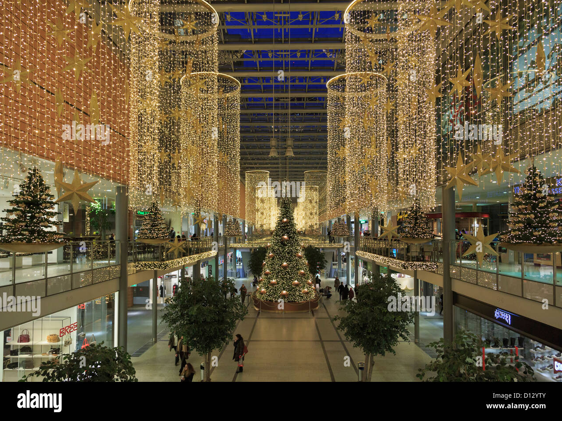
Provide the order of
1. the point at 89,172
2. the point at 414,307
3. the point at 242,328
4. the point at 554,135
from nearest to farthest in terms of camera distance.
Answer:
1. the point at 554,135
2. the point at 89,172
3. the point at 414,307
4. the point at 242,328

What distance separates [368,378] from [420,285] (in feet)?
33.9

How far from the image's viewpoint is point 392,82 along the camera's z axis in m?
13.3

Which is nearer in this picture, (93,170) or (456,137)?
(456,137)

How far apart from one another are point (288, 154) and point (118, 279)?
7.89 meters

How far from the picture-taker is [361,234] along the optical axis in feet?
98.2

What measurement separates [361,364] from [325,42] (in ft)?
34.2

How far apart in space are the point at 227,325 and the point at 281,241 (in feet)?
33.7

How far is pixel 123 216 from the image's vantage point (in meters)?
10.9

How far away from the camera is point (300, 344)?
12.3m

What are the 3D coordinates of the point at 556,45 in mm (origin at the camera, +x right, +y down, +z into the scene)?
(4380, -2629, 5666)

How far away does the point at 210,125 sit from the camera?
1329cm

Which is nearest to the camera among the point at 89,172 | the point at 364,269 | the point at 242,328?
the point at 89,172

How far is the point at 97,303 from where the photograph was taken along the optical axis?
10288mm

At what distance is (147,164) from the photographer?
10.2m

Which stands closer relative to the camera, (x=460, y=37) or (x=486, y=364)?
(x=486, y=364)

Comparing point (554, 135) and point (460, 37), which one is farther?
point (460, 37)

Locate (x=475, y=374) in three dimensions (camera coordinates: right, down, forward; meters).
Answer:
(2.16, 1.82, 3.97)

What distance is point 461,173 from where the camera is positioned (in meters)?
4.69

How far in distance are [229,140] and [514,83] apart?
11.8 m

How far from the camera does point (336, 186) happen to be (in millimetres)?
20996

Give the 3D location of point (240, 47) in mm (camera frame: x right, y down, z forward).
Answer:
(-1401, -5668, 12432)

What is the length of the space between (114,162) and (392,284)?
325 inches
